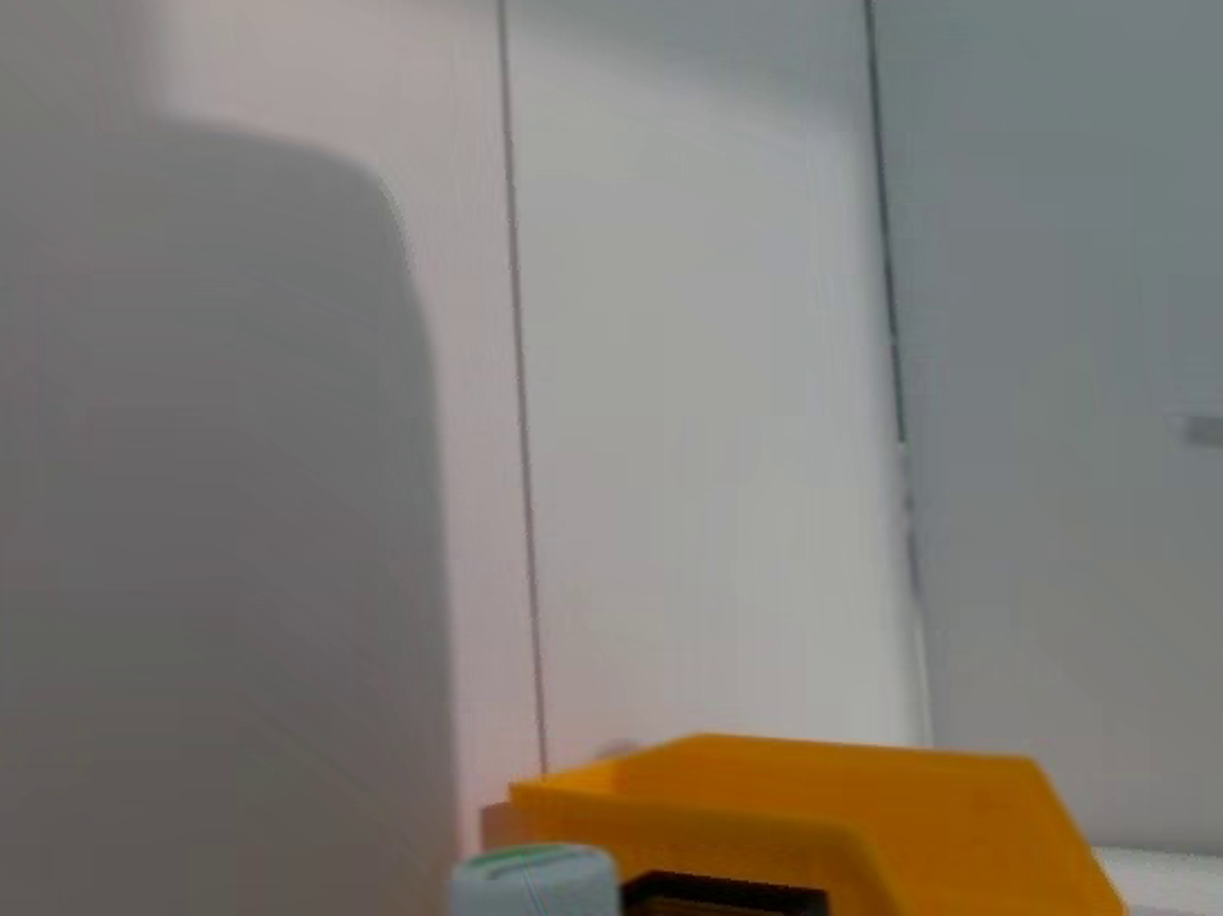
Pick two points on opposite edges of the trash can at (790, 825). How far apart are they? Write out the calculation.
True size: about 24.8 cm
Edges: (502, 804), (1090, 847)
Size in pixels = sqrt((1090 - 502)^2 + (847 - 804)^2) = 590 px
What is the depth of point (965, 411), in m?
0.955
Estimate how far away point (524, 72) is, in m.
0.679
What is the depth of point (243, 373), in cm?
53.6
